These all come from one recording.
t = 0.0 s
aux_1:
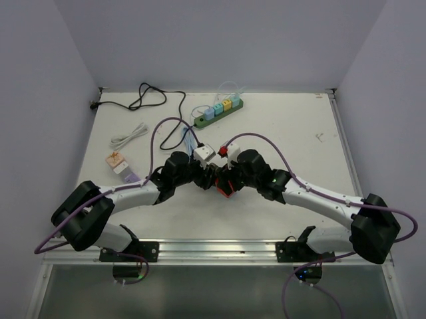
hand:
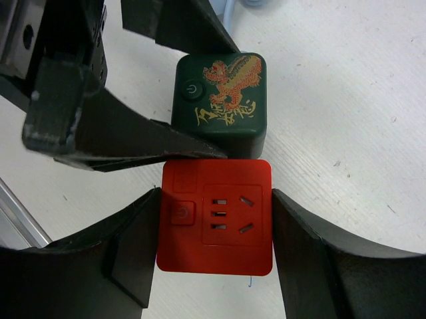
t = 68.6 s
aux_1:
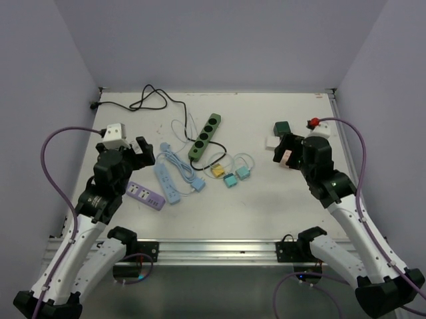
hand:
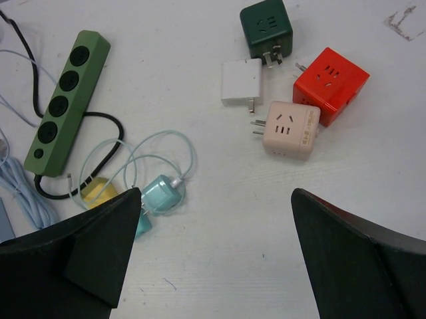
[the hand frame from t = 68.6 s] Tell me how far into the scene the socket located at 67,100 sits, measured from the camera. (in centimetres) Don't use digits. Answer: forty-one centimetres
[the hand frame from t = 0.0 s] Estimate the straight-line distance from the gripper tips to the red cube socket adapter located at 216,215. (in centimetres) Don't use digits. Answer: two centimetres
